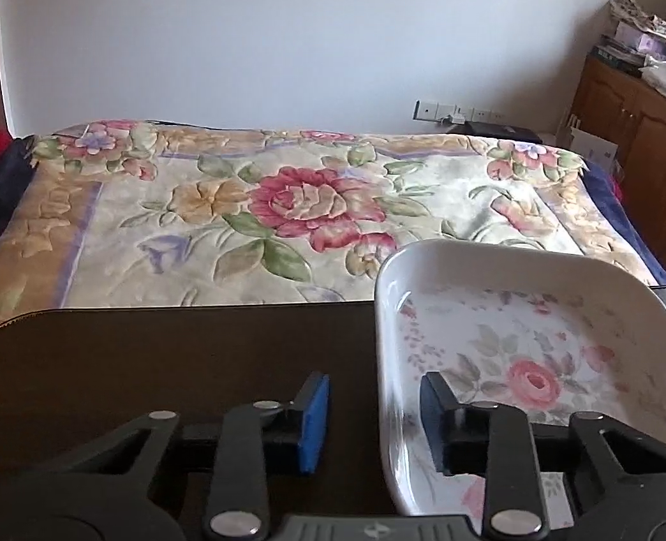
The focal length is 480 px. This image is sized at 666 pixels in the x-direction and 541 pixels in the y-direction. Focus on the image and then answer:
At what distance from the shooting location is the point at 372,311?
0.203m

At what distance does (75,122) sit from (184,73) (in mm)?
494

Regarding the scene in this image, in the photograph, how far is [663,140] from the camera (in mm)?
1327

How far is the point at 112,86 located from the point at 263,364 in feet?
5.826

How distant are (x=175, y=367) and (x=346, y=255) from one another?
633 millimetres

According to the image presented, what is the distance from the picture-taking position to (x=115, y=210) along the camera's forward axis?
30.72 inches

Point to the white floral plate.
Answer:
[534, 343]

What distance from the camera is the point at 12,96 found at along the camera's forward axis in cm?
149.1

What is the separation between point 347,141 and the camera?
112.2cm

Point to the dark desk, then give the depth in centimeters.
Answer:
(152, 362), 17.4 centimeters

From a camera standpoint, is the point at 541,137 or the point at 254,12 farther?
the point at 541,137

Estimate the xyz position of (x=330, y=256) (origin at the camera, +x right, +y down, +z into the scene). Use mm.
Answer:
(-4, -24, 793)

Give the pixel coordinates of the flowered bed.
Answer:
(279, 209)

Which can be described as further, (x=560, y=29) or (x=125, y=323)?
(x=560, y=29)

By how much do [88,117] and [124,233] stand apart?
121.2cm

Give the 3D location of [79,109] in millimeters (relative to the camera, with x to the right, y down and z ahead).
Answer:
(-1005, -624, 1602)

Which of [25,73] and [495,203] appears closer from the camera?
[495,203]

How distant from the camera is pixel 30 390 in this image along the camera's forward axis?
15.7cm

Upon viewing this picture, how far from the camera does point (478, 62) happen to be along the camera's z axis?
1.690 metres

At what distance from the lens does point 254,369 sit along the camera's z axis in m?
0.177
